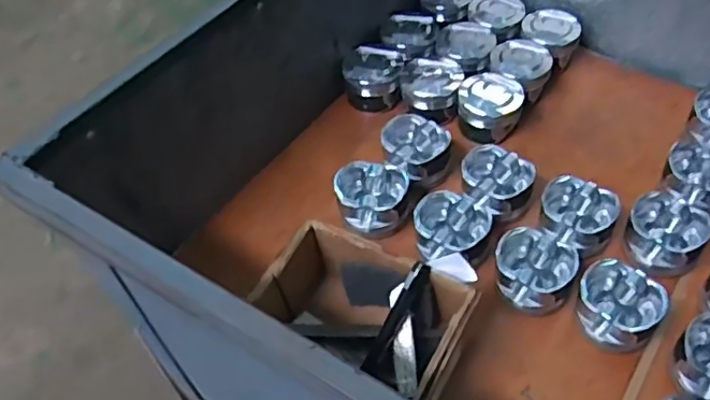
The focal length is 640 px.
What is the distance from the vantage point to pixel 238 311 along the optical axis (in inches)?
18.35

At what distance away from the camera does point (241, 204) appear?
797 millimetres

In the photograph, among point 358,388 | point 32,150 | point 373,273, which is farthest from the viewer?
point 373,273

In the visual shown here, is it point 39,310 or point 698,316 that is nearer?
point 698,316

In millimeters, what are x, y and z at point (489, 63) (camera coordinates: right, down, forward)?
(185, -185, 869)

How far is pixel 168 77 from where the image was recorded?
65.4 centimetres

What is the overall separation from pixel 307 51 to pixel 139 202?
30.0 centimetres

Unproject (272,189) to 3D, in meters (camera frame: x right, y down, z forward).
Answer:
(-0.100, -0.012, 0.809)

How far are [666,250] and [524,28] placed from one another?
1.316ft

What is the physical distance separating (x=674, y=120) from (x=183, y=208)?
0.628 metres

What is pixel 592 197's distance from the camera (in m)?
0.705

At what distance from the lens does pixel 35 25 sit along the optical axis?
1.761 metres

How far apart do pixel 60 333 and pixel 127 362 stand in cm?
13.8

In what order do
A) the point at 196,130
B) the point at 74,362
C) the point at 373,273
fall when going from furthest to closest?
1. the point at 74,362
2. the point at 196,130
3. the point at 373,273

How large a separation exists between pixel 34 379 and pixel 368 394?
969 mm

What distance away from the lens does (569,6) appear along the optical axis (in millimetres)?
922

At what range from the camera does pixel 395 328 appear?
0.611 meters

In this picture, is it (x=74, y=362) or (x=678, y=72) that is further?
(x=74, y=362)

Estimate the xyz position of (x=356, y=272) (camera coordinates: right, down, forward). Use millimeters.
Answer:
(2, 75, 655)

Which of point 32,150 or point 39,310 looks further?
point 39,310

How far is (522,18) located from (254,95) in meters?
0.410

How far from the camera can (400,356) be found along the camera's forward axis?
0.613 m

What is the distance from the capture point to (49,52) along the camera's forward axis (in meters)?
1.704
